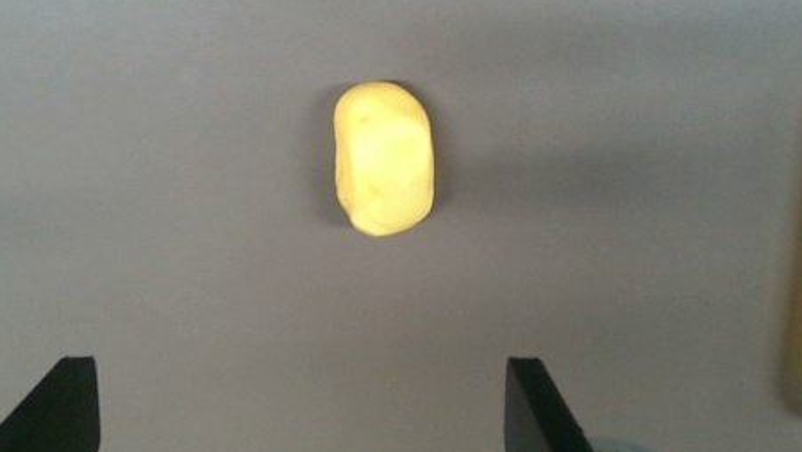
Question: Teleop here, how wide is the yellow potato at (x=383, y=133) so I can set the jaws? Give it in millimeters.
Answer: Around 55 millimetres.

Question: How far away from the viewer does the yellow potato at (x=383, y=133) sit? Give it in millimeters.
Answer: Around 380 millimetres.

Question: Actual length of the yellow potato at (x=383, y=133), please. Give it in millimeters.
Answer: Around 87 millimetres.

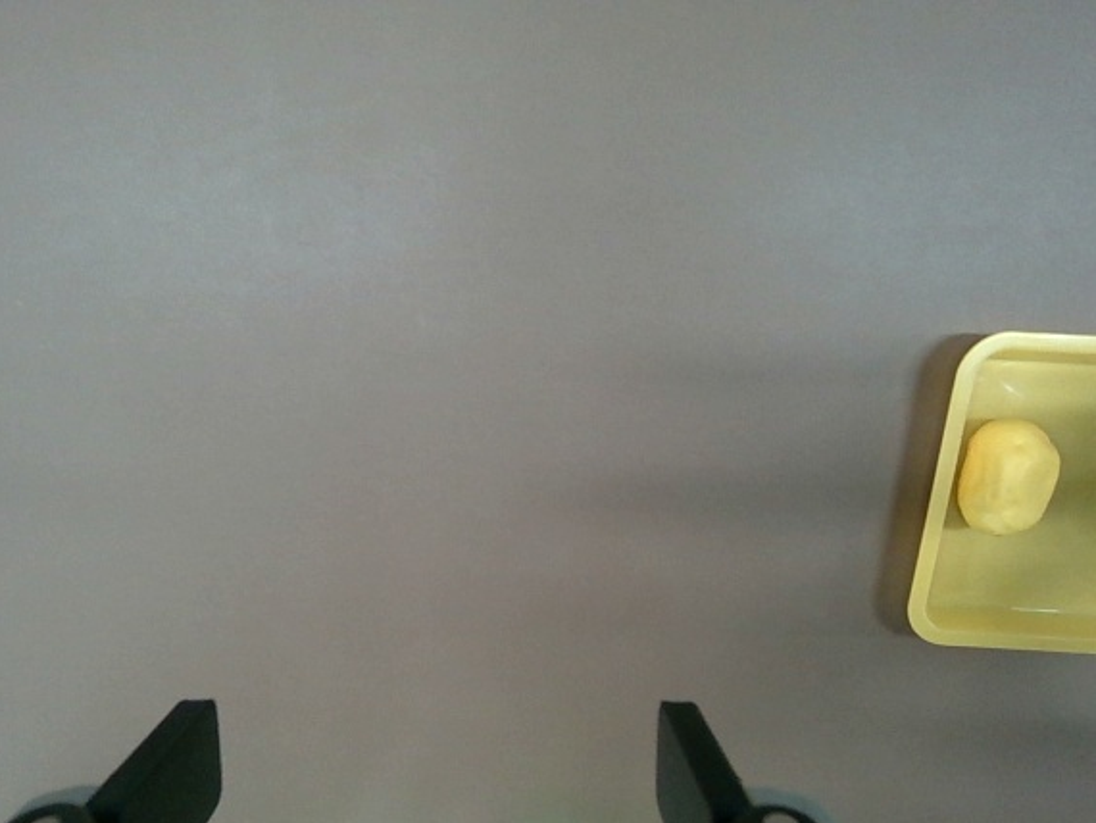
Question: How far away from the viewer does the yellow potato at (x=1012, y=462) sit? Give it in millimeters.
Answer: Around 557 millimetres.

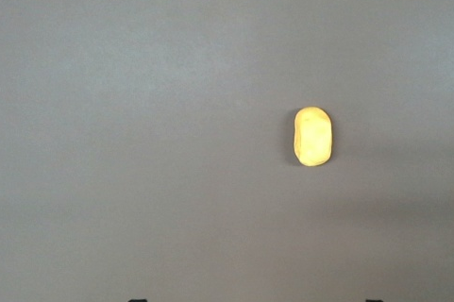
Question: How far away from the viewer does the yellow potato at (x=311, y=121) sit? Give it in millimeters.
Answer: Around 549 millimetres.

